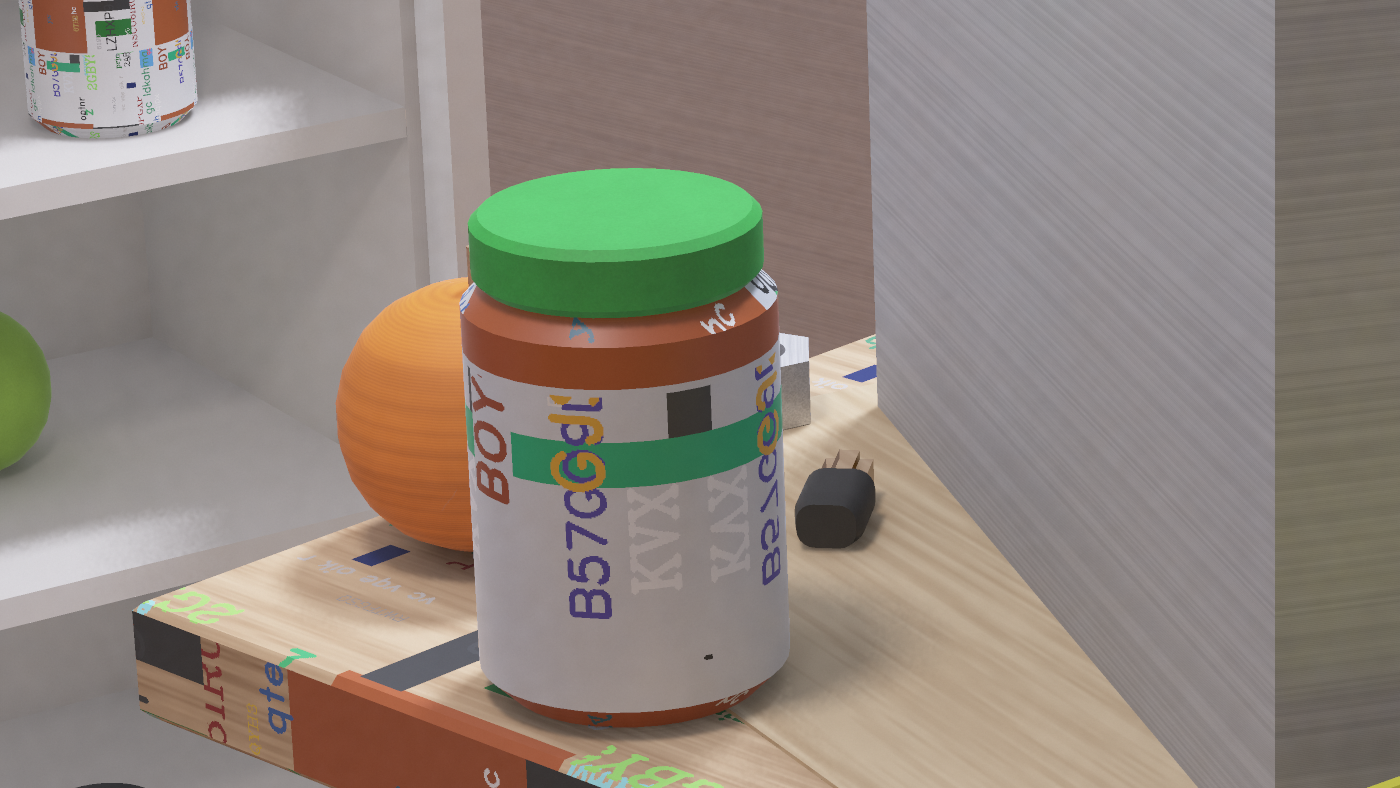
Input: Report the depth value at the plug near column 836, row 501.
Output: 118.0 centimeters
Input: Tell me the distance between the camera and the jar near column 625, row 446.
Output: 106.0 centimeters
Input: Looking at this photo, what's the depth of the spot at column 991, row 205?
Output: 115.3 centimeters
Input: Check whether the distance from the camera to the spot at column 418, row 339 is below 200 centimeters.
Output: Yes
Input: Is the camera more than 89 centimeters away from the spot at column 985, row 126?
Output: Yes
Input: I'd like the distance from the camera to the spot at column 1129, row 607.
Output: 108.1 centimeters
